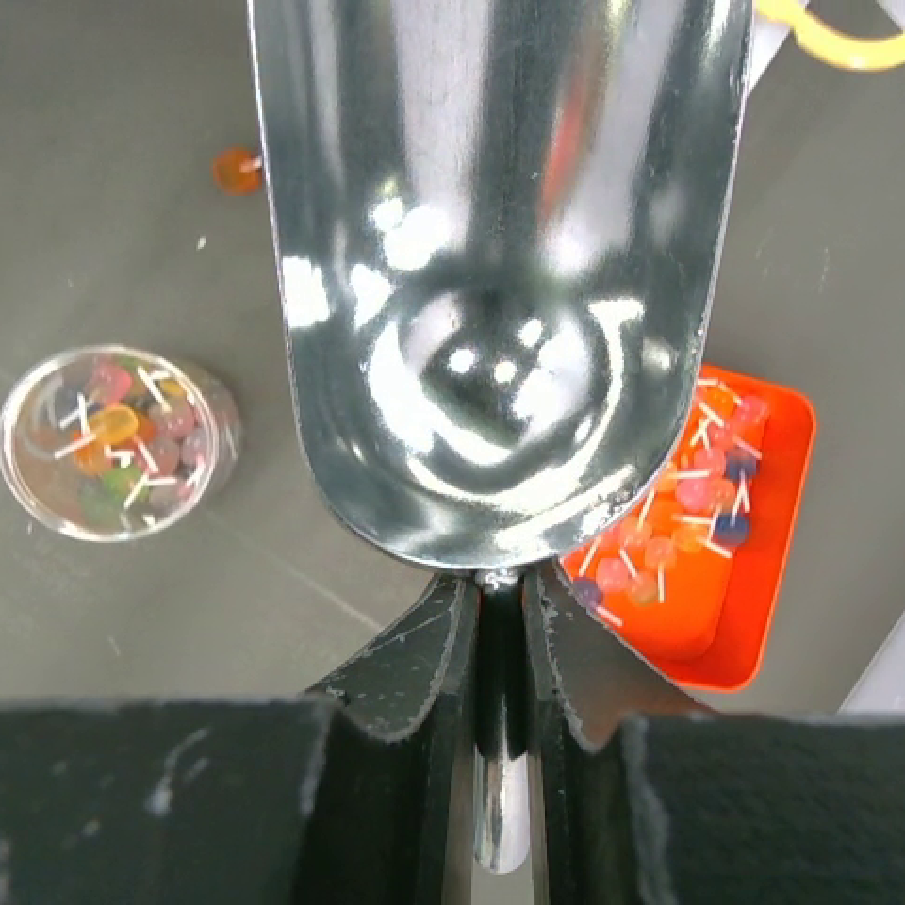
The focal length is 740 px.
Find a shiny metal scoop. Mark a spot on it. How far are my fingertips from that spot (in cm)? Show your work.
Where the fingertips would meet: pixel (507, 559), depth: about 14.9 cm
Shiny metal scoop: pixel (498, 174), depth: about 10.8 cm
Ahead = object depth - fingertip depth = 10.8 - 14.9 = -4.1 cm
Right of the fingertips: about 0.0 cm
Down from the fingertips: about -6.2 cm
Straight-line distance = sqrt(ahead^2 + right^2 + down^2) = sqrt((-4.1)^2 + 0.0^2 + (-6.2)^2) = 7.4 cm
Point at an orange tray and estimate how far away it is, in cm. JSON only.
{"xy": [704, 636], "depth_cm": 49.2}
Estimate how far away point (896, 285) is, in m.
0.511
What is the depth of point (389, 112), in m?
0.102
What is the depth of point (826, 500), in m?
0.513
